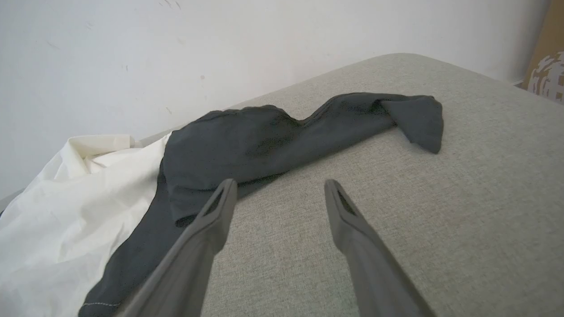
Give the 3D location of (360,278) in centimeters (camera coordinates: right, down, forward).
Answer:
(2.5, 3.8, 7.0)

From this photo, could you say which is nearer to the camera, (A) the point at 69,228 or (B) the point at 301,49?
(A) the point at 69,228

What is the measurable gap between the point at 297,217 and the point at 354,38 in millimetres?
500

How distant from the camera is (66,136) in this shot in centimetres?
56.7

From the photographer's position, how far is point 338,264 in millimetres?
157

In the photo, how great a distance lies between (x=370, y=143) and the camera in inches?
8.97

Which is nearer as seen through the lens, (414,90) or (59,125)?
(414,90)

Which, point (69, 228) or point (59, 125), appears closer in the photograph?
point (69, 228)

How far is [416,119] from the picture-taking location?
0.685 ft

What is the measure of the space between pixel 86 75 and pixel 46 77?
92 millimetres

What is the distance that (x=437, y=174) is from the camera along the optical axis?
182mm

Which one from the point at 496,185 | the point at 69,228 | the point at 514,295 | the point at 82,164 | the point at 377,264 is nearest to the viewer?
the point at 377,264

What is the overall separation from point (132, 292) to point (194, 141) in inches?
5.36

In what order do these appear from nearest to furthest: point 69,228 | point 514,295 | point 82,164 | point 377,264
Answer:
point 377,264
point 514,295
point 69,228
point 82,164

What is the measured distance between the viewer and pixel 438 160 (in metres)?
0.192

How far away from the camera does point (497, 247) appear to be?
135 millimetres

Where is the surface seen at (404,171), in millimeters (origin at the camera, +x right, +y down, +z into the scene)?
(107, 12, 192)

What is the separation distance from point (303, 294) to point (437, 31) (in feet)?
2.225

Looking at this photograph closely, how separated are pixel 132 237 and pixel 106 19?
0.467m

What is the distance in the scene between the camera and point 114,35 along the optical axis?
446 millimetres

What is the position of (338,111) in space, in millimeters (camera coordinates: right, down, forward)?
(65, -54, 253)

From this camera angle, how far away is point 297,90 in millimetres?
384

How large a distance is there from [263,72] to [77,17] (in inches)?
15.30
